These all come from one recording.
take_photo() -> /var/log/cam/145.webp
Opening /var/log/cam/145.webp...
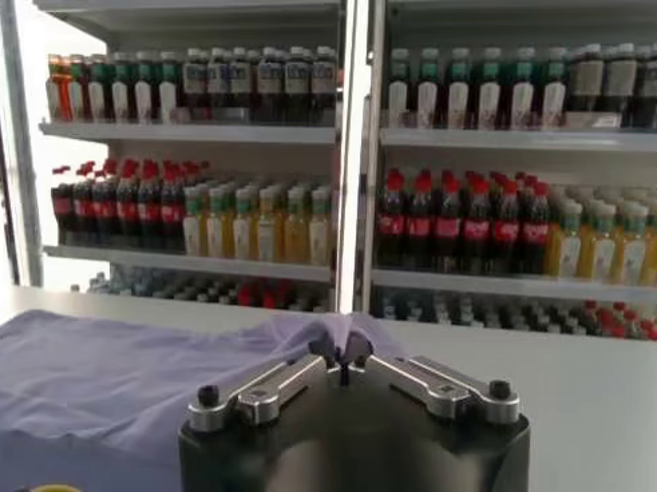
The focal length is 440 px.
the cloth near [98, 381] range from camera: 18.2 inches.
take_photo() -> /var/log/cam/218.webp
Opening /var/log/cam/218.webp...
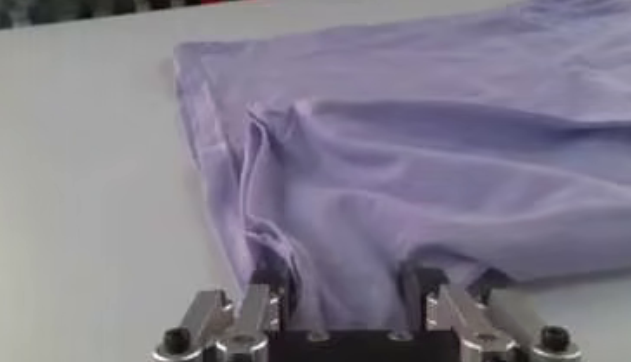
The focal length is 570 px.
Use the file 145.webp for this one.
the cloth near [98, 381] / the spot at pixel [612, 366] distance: 23.2 inches.
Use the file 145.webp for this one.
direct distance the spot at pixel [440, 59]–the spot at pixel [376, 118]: 9.1 inches.
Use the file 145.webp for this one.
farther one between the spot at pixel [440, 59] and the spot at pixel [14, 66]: The spot at pixel [14, 66].
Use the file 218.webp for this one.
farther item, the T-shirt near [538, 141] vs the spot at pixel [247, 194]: The T-shirt near [538, 141].
